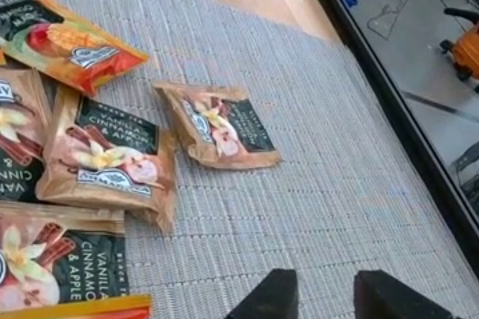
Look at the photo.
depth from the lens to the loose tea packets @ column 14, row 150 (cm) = 18.5
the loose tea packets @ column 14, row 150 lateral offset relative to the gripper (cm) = left: 12.7
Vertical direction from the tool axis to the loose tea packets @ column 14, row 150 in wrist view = up
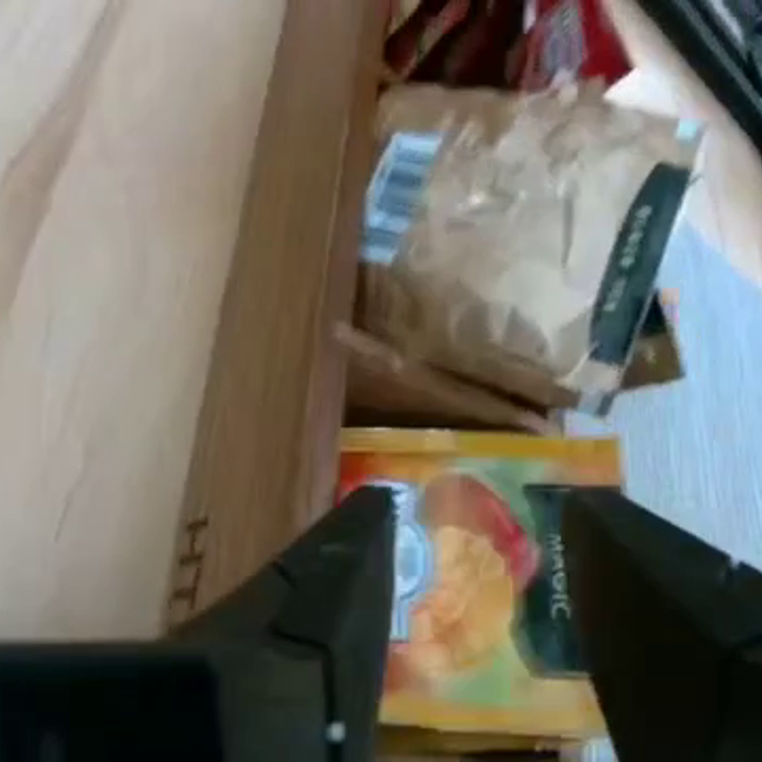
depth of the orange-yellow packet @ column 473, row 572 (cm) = 13.0
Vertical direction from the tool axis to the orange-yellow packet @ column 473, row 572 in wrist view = down
